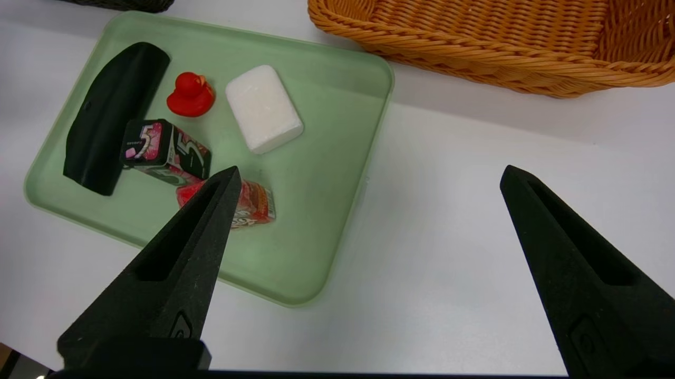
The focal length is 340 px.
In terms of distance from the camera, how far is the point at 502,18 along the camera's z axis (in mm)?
351

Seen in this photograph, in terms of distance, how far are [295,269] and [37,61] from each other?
461 millimetres

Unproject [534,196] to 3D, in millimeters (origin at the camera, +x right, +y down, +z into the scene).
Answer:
(57, 1, 99)

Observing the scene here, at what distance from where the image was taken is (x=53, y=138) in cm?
41.3

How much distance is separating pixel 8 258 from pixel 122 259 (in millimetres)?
145

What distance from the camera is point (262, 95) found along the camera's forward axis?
352 mm

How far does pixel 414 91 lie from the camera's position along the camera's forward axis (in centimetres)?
35.8

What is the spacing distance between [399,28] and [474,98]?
118mm

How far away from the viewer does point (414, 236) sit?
31.9 centimetres

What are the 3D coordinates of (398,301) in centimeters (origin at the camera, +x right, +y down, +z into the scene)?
(5.2, 9.9, 30.6)

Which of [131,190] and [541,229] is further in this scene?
[131,190]

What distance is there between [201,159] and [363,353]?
0.245 metres

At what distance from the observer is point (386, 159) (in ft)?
1.126

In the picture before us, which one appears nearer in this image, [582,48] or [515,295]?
[515,295]

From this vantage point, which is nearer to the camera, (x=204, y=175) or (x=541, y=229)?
(x=541, y=229)

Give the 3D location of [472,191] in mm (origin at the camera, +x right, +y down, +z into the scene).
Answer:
(124, -1, 321)

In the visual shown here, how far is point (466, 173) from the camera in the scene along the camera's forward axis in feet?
1.071

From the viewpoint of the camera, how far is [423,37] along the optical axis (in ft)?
0.894

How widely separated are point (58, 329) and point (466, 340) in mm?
406

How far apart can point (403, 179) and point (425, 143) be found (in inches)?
1.70

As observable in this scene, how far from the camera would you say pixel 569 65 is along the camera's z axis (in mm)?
245

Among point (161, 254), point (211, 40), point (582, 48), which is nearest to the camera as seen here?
point (161, 254)

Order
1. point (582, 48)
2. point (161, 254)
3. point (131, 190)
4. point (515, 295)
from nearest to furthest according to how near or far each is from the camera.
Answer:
point (161, 254), point (515, 295), point (582, 48), point (131, 190)
